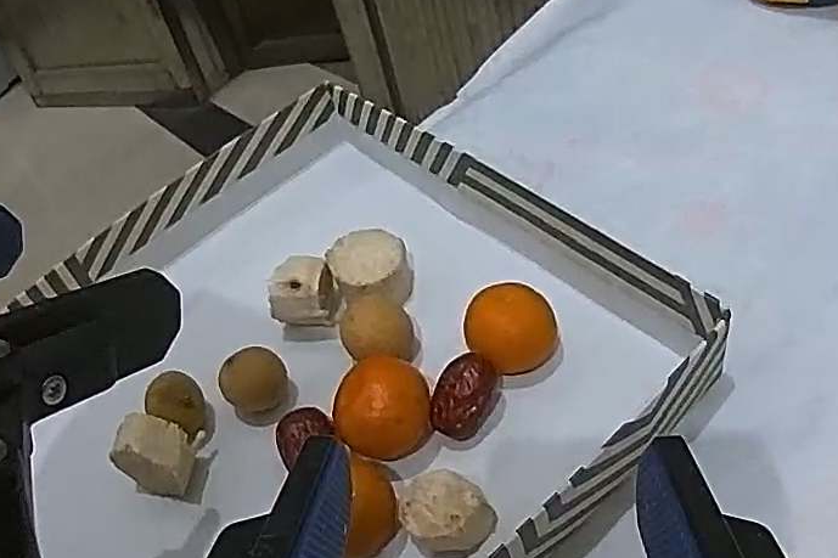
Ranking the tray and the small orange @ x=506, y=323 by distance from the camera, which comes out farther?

The tray.

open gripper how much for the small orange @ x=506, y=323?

3.3cm.

